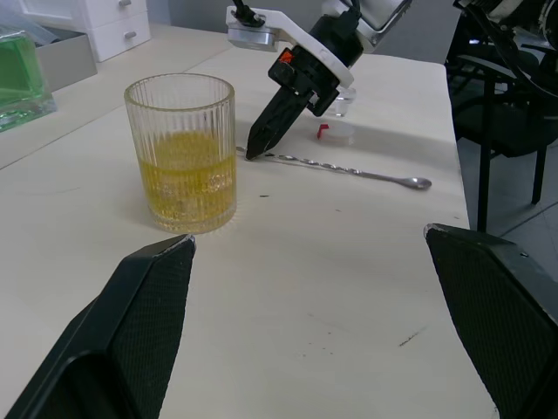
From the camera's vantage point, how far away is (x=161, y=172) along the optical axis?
229mm

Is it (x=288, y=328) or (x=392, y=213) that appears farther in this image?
(x=392, y=213)

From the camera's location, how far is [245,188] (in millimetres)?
298

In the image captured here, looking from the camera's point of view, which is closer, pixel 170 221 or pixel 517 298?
pixel 517 298

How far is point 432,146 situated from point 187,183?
0.916 feet

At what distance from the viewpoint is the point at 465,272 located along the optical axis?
0.08 metres

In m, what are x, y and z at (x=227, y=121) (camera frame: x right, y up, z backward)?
(-0.032, 0.056, -0.225)

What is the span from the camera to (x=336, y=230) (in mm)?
261

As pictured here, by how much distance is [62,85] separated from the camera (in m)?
0.45

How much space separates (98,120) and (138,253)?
1.226 ft

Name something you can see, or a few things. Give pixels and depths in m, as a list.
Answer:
- white cap (336, 130): 0.381 m

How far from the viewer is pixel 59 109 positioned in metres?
0.41

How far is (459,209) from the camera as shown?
29.1 centimetres

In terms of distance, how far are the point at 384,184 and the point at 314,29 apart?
148mm

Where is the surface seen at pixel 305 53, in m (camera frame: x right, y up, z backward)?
(0.023, 0.129, -0.288)

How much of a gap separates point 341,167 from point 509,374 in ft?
0.91

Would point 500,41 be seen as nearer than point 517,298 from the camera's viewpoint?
No

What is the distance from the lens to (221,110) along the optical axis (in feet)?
0.70
